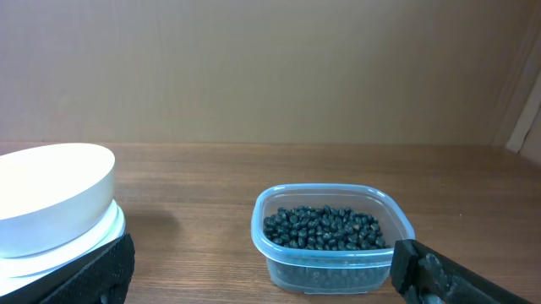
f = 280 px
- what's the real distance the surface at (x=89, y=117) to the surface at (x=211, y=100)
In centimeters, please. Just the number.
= 28.8
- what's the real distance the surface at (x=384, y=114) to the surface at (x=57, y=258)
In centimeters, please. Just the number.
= 60.8
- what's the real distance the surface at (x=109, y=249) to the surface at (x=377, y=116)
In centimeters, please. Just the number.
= 61.0
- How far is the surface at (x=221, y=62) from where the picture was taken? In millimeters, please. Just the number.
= 563
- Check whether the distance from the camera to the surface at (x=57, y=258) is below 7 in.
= no
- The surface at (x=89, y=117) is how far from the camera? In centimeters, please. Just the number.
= 61.9
